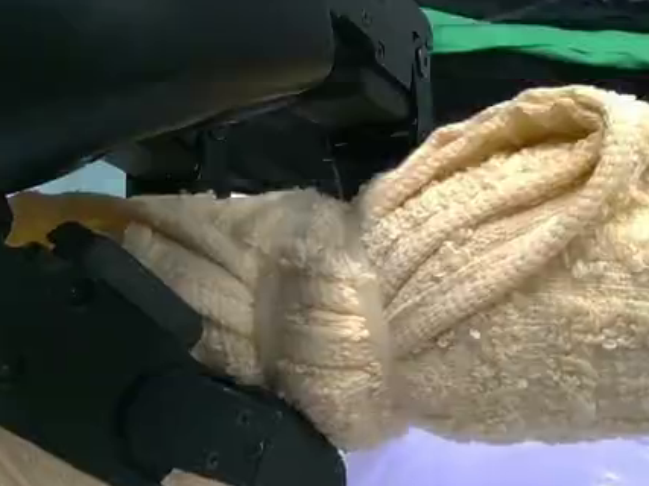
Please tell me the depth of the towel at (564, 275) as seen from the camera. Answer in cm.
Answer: 10.2 centimetres.
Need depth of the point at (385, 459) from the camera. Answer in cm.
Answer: 23.8 centimetres.
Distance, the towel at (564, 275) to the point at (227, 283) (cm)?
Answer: 6.0 centimetres.
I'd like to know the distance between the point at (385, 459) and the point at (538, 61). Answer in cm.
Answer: 58.9 centimetres.
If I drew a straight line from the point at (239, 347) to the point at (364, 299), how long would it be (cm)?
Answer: 2.4 centimetres.
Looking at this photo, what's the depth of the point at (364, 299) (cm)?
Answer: 11.0 centimetres.
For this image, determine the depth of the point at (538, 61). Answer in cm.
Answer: 69.0 centimetres.
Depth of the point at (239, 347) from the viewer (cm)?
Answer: 11.1 centimetres.
